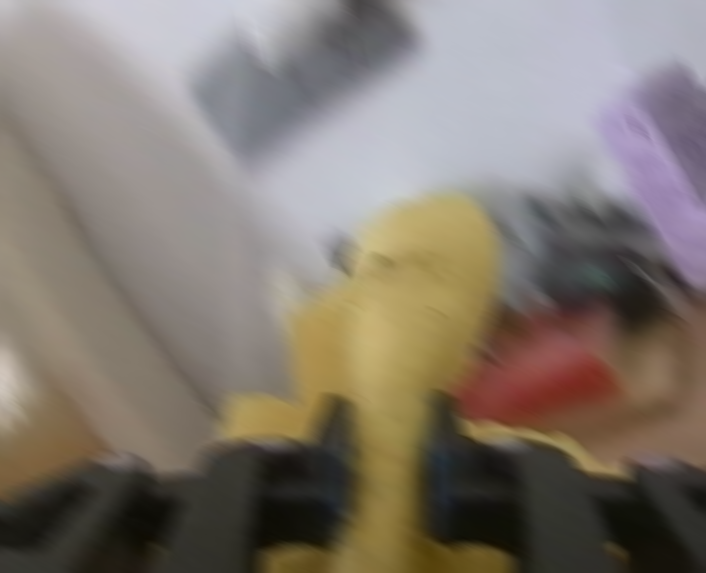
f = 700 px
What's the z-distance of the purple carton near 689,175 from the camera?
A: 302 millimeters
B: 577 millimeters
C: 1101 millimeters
A
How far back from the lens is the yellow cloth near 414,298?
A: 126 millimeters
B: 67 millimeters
A
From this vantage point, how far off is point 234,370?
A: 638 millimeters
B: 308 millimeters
A
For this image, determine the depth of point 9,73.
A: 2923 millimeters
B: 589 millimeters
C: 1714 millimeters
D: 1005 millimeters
B
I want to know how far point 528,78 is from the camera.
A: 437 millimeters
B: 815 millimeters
A
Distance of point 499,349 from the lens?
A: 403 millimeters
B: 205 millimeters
A
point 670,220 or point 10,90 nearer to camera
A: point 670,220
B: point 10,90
A
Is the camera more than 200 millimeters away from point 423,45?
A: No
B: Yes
B
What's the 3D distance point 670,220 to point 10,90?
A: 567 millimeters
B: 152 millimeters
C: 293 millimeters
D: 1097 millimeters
A
